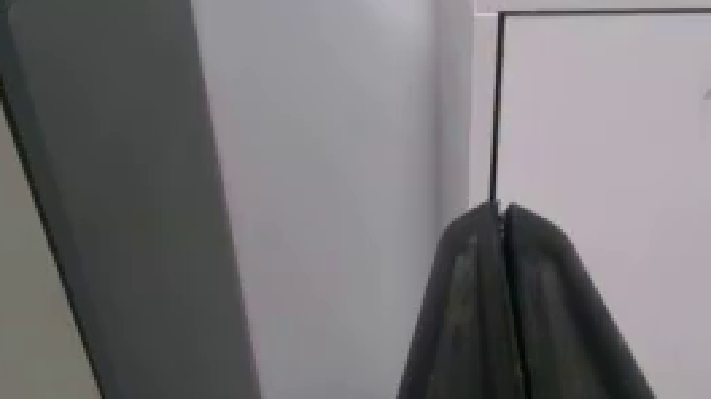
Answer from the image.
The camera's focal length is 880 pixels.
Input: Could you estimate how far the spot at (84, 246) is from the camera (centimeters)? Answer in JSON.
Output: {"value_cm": 41.6}
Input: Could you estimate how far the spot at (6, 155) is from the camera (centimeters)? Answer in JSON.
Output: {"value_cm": 37.6}
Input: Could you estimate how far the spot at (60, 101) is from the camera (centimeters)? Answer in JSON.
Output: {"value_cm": 39.2}
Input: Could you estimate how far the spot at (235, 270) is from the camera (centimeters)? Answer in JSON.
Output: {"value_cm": 76.3}
